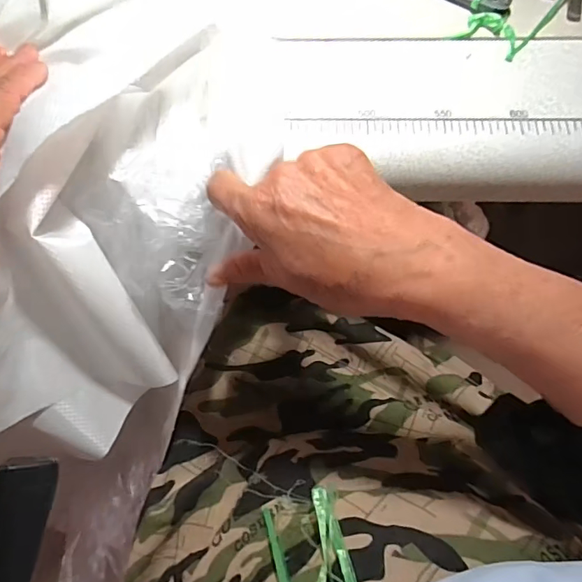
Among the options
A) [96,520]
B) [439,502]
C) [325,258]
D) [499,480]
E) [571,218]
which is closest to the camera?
[325,258]

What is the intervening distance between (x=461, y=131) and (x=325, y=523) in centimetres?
25.9

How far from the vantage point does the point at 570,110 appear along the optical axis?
33.4cm

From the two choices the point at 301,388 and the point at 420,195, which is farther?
the point at 301,388

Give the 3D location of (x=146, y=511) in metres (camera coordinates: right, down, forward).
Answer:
(-0.112, 0.170, 0.377)

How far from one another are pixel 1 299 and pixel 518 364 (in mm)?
282

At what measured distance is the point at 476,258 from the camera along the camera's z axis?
23.8 centimetres

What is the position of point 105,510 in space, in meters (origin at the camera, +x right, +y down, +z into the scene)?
(-0.163, 0.192, 0.427)

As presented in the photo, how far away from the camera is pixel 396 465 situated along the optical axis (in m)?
0.35

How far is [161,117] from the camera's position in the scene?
0.30m

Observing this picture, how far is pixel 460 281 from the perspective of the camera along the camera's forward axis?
232mm

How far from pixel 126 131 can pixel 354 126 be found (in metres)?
0.15

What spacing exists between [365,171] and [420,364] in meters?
0.23

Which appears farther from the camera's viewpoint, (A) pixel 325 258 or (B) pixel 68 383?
(B) pixel 68 383

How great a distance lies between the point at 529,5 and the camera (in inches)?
14.08

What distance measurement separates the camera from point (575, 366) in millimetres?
229

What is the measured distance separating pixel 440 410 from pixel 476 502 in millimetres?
116

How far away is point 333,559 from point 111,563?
0.25 meters

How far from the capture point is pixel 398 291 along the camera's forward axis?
0.24 metres

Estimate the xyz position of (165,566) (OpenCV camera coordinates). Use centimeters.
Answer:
(-9.7, 21.3, 37.9)

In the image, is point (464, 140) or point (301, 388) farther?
point (301, 388)

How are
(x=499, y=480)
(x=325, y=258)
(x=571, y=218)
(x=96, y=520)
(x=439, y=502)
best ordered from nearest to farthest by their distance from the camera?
(x=325, y=258) → (x=439, y=502) → (x=499, y=480) → (x=96, y=520) → (x=571, y=218)

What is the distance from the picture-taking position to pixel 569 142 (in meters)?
0.33
